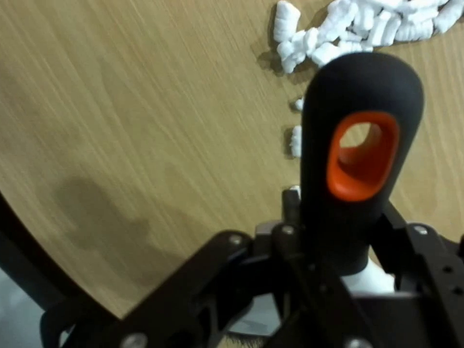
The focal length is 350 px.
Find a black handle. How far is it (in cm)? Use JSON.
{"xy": [361, 81], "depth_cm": 9.8}
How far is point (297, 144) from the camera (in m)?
0.335
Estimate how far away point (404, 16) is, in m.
0.286
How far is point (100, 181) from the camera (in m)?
0.361
